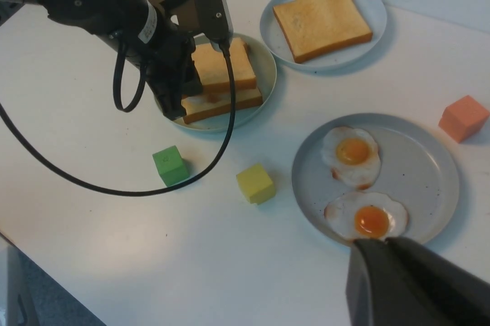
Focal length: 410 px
So how far away from us is the green cube located at [169, 163] in this picture in centimetres?
54.2
Would the orange cube located at [466, 114] make it through a 2.5 centimetres-wide passage?
No
Would you mind estimating how wide the green cube located at [169, 163] is in centimetres?
3.6
Find the true width of the fried egg located at [351, 159]. Use centimetres.
7.4
